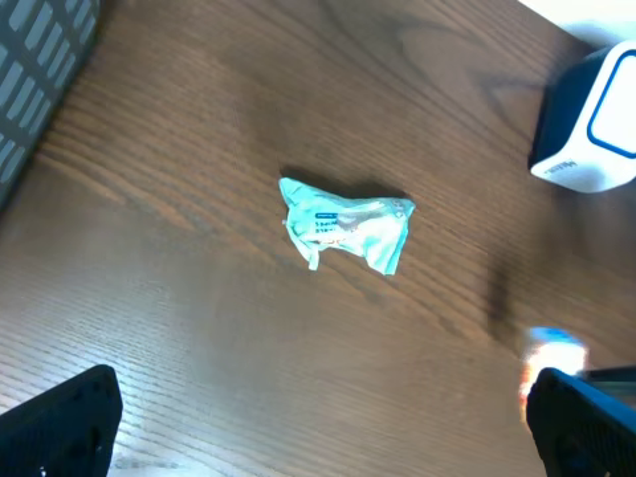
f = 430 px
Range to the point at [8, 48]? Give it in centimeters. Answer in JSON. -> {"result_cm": 20.7}
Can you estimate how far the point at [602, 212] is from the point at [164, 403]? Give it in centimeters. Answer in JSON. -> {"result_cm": 48.5}
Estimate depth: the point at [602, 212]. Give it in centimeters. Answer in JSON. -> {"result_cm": 47.1}
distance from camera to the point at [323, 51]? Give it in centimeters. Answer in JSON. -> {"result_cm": 39.4}
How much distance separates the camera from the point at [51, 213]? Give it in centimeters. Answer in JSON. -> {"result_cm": 33.4}
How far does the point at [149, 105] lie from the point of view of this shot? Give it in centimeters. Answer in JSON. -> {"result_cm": 35.5}
